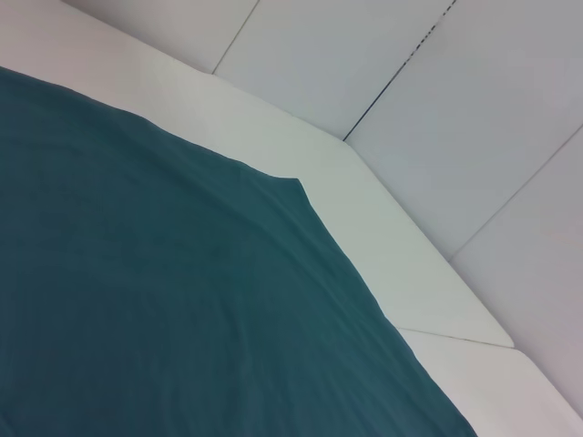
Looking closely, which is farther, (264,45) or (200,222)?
(264,45)

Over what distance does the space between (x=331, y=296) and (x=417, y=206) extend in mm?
549

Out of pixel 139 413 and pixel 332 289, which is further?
pixel 332 289

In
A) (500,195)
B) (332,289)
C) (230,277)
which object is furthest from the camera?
(500,195)

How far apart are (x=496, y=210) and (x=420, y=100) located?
286 millimetres

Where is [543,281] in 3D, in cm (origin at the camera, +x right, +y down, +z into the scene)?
(41.6, 9.6, 90.3)

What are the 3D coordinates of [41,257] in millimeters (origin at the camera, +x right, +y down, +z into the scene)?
(-166, 24, 381)

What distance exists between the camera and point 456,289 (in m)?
0.92

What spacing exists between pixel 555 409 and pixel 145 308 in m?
0.63

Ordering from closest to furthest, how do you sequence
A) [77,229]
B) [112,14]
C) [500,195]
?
[77,229] → [112,14] → [500,195]

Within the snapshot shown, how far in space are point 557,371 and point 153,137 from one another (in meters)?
0.69

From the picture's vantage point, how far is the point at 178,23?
89.3 centimetres

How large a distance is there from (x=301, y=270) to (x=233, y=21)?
0.52m

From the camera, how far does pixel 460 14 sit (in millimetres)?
1093

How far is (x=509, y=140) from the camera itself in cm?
98.7

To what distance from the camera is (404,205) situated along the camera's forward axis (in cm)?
111.7

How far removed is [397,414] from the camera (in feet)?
1.65

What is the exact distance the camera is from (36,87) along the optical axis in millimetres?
547

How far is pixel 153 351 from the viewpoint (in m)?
0.38

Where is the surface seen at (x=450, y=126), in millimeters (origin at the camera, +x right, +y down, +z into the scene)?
(317, -185, 1072)

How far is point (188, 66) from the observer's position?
0.92 metres

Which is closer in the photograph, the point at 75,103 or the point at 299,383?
the point at 299,383

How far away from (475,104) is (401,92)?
171 mm
